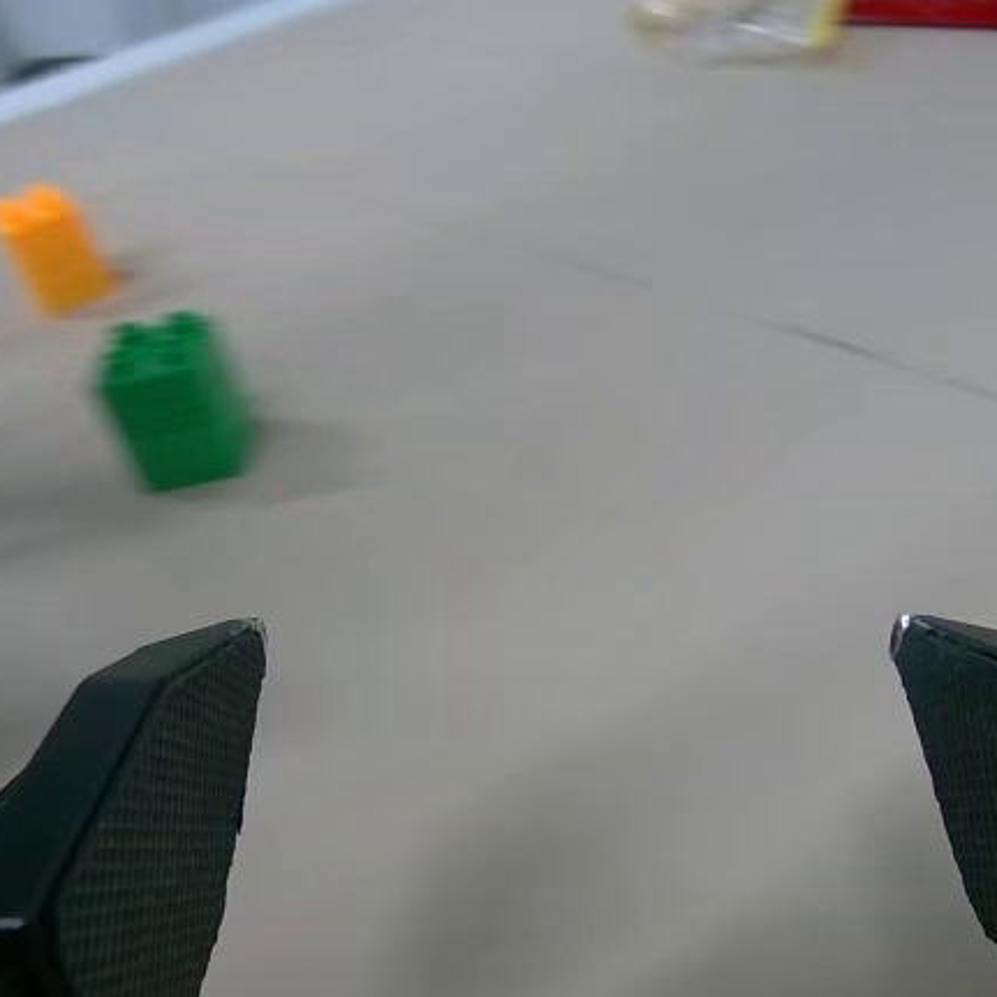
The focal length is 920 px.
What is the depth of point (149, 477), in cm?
25.2
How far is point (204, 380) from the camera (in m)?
0.238
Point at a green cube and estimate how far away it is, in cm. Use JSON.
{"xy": [176, 401], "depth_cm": 23.9}
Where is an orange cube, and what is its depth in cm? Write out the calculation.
Position in the image: (54, 246)
Edges: (18, 192), (87, 304)
Span in the image = √((87 - 18)² + (304 - 192)²) = 132 px
Real span ≈ 4.9 cm
Distance = focal length × real span / span in the image = 920 × 4.9 / 132 = 34.2 cm
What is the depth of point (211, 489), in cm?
25.4
